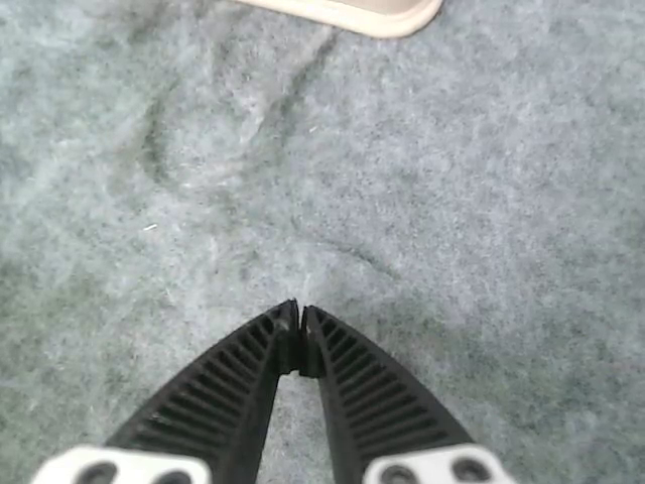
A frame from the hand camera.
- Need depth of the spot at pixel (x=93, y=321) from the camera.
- ~15 cm
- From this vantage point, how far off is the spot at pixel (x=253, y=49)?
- ~16 cm
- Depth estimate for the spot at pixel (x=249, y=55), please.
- ~16 cm
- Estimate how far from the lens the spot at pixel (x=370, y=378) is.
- ~10 cm
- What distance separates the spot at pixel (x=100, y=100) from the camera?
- ~17 cm
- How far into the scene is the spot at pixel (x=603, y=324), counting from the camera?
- ~13 cm
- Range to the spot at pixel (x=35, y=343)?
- ~15 cm
